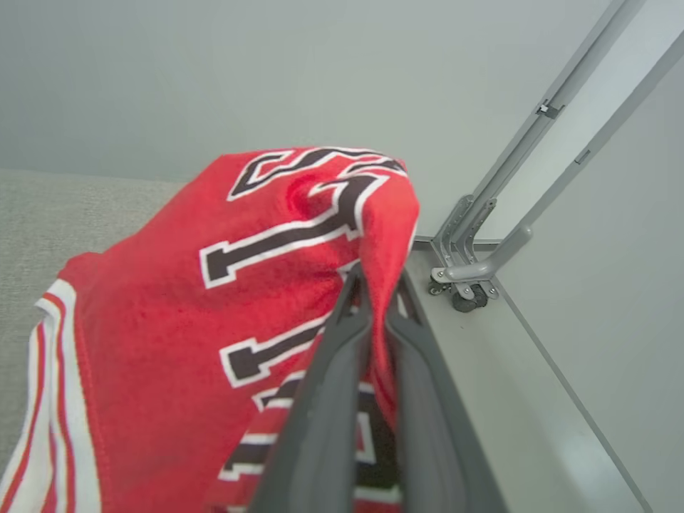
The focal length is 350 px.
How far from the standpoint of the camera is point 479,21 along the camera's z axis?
0.60 meters

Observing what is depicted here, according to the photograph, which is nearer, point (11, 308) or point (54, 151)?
point (11, 308)

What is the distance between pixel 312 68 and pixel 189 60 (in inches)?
7.24

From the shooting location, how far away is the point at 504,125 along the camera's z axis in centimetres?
79.3

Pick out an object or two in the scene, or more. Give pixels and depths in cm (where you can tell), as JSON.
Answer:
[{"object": "garment", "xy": [211, 307]}, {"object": "caster", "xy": [465, 302], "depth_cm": 84.7}]

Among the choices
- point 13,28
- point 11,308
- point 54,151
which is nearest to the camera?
point 11,308

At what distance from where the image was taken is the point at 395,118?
2.266 feet

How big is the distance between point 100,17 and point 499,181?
846 millimetres

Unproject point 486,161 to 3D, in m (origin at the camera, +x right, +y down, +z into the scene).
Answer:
(0.369, -0.244, 0.860)

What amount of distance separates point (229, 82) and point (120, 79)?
14.8 cm

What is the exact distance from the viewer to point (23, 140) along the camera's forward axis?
55.8cm

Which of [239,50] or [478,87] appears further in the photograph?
[478,87]

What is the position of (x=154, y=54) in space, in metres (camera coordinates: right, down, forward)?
(-0.266, -0.288, 0.517)

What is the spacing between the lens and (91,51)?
0.50 meters

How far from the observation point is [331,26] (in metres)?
0.55

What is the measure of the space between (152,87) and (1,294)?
0.43 meters

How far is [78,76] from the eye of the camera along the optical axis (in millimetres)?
515

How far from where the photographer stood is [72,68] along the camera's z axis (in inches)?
19.91
